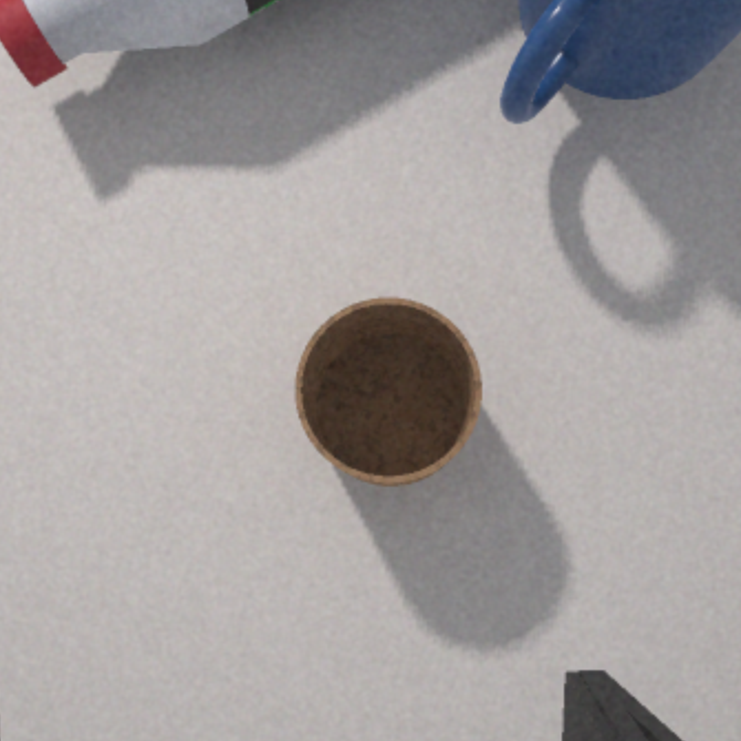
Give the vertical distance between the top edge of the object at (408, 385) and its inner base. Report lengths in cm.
5
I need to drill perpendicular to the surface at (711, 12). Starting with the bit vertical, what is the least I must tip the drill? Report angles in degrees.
88
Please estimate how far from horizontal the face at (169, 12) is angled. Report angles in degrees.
69
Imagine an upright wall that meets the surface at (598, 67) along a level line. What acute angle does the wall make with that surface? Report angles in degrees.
5
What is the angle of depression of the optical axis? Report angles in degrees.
81
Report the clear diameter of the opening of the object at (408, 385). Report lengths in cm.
5
